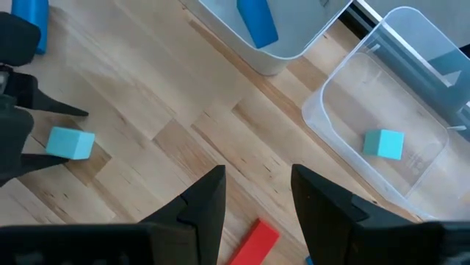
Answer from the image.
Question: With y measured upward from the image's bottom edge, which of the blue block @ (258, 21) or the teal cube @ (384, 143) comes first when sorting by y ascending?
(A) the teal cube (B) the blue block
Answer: A

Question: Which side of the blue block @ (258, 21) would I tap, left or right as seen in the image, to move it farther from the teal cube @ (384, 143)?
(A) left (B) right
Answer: B

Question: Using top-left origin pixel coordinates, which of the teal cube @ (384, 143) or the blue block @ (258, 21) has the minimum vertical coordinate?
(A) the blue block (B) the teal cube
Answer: A

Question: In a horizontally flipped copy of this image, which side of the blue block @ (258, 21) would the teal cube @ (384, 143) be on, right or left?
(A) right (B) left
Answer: B

